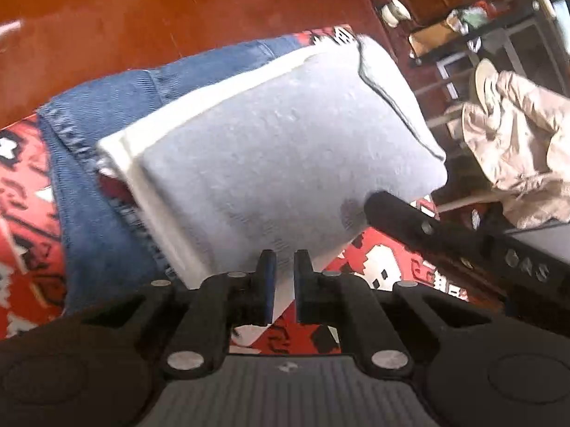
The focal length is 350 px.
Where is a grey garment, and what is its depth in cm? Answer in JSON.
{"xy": [280, 166], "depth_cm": 18.2}
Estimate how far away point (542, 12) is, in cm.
100.8
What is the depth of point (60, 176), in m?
0.183
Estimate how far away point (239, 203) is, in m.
0.167
